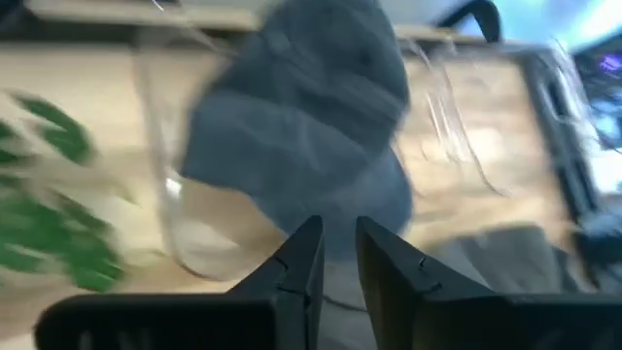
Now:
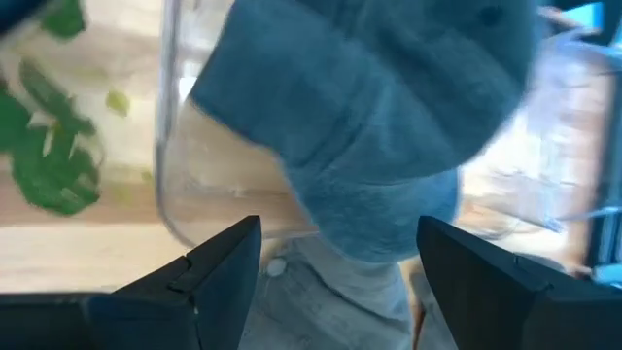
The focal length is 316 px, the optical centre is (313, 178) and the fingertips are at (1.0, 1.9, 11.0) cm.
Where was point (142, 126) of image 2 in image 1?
[147, 219]
